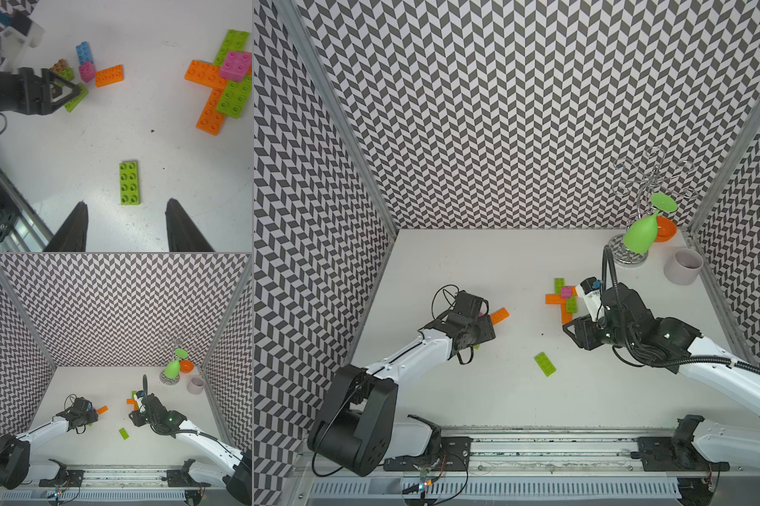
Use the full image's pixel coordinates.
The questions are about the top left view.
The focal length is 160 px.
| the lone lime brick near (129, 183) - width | 31 millimeters. |
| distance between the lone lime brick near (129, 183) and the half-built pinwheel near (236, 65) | 226 millimeters. |
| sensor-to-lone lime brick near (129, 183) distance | 262 millimeters. |
